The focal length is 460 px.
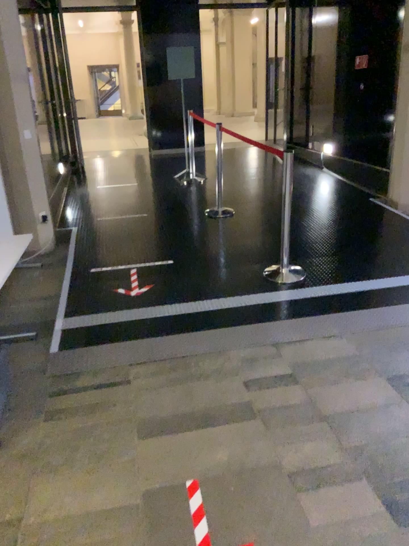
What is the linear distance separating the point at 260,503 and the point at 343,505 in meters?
0.32

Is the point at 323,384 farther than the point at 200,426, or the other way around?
the point at 323,384

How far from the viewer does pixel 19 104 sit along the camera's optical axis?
4441 millimetres

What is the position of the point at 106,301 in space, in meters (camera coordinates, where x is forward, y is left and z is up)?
(3.48, 0.74, -0.26)

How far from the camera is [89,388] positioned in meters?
2.53

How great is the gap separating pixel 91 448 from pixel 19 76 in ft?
12.4

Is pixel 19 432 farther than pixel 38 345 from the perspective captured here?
No

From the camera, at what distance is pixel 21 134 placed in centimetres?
447

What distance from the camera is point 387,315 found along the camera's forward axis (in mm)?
3174

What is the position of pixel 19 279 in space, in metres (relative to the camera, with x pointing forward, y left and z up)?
(4.10, 1.66, -0.11)

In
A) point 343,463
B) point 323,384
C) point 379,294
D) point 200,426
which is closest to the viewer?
point 343,463

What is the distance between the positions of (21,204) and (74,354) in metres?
2.27

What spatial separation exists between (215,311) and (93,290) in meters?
1.04

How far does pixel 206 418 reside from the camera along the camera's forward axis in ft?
7.43

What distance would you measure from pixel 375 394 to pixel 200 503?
43.7 inches

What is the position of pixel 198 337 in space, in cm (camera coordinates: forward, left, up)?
(301, 4, -46)

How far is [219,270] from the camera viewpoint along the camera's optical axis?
391 centimetres

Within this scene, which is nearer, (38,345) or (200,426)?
(200,426)

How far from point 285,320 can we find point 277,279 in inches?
23.1

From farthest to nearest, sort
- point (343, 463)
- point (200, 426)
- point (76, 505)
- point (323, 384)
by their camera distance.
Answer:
point (323, 384) > point (200, 426) > point (343, 463) > point (76, 505)

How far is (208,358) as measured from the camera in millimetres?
2773

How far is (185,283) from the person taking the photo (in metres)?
3.71

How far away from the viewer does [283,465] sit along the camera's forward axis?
6.37 feet
